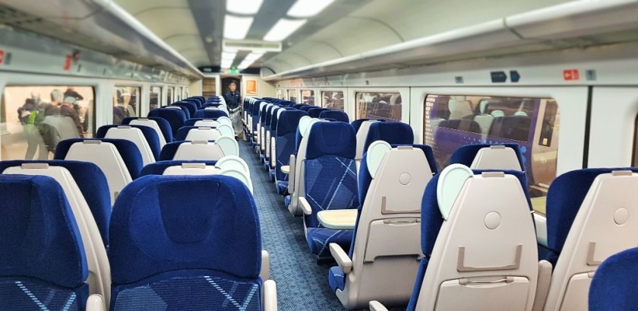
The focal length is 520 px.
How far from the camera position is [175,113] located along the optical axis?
8.04 meters

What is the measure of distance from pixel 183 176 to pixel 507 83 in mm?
3876

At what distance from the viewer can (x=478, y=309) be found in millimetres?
2402

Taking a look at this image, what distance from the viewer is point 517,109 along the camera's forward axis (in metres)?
5.15

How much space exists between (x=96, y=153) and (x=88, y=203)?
946mm

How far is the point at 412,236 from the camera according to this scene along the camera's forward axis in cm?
370

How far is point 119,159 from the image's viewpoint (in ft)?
12.1

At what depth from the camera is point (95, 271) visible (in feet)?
7.41

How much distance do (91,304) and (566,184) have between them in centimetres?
215

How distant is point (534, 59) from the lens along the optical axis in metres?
4.41

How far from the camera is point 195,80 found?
27.8 metres

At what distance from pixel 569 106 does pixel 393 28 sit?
3577 millimetres

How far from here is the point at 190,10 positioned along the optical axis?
7543 mm

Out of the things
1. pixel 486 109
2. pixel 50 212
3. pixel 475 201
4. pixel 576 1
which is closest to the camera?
pixel 50 212

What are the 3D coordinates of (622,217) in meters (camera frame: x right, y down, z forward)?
(1.37, 0.28, 2.34)

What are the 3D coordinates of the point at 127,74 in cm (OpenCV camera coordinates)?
(-334, -141, 901)

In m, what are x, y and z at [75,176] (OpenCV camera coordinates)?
(-1.27, 0.11, 2.71)

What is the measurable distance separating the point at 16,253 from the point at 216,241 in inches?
26.6

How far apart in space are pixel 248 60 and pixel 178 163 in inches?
710

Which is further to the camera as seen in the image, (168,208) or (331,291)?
(331,291)

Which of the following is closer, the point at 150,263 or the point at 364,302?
the point at 150,263

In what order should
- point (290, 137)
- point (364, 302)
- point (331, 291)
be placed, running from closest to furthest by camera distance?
point (364, 302) → point (331, 291) → point (290, 137)

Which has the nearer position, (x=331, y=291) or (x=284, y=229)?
(x=331, y=291)
